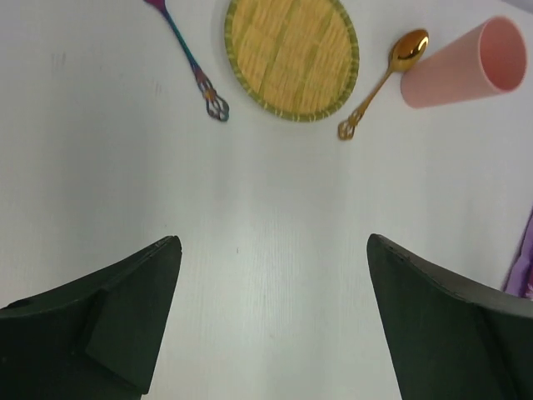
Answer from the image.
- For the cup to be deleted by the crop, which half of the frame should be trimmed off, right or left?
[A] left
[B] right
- B
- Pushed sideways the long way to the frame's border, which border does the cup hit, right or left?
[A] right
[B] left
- B
